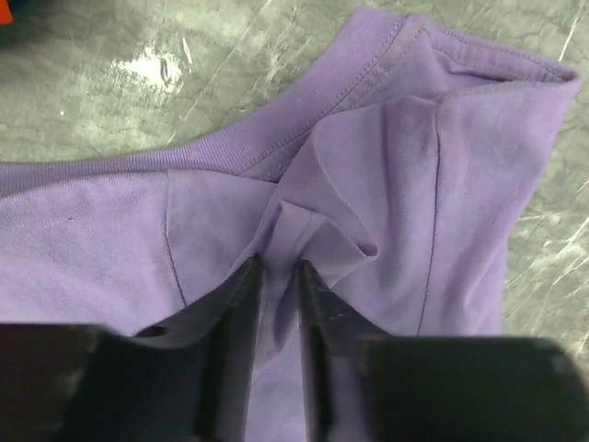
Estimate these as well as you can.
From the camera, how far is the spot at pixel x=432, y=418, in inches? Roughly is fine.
1 inch.
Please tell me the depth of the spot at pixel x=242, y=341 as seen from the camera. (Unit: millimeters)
110 millimeters.
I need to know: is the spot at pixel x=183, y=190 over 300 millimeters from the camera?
No.
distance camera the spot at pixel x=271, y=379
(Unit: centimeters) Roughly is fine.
18 centimeters.
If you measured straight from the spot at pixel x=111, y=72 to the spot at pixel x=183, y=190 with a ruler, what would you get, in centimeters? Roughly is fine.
5 centimeters.
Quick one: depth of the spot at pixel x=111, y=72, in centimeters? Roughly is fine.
13 centimeters.
